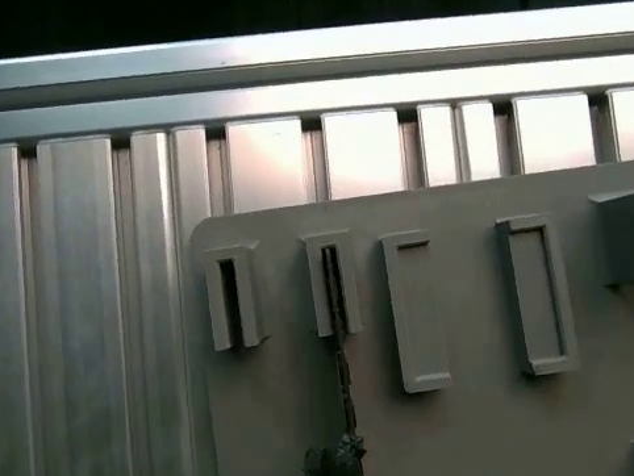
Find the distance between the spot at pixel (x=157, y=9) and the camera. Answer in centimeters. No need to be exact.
Approximately 103 cm.

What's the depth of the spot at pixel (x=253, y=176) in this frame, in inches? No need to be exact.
Depth: 8 in.

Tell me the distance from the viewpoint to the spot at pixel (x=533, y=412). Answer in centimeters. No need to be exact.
Approximately 20 cm.

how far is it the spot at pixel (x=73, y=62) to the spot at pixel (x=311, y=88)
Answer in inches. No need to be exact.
Just about 4 in.

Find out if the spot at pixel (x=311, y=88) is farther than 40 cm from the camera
no

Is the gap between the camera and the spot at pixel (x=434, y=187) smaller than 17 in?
yes

